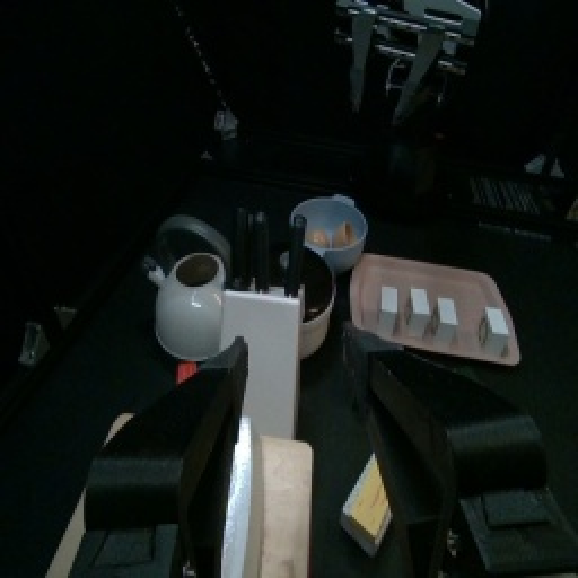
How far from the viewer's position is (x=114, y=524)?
68 mm

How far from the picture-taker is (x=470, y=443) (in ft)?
0.24

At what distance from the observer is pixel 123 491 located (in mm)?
69

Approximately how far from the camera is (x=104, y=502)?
0.07 meters

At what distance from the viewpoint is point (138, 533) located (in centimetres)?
6.9

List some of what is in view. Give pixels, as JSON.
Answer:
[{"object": "knife block", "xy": [269, 339]}, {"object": "salmon-pink plate", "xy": [436, 308]}]

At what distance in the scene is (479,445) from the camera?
7.2 centimetres

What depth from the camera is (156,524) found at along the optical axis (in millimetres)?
69

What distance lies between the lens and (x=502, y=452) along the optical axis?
0.07 m
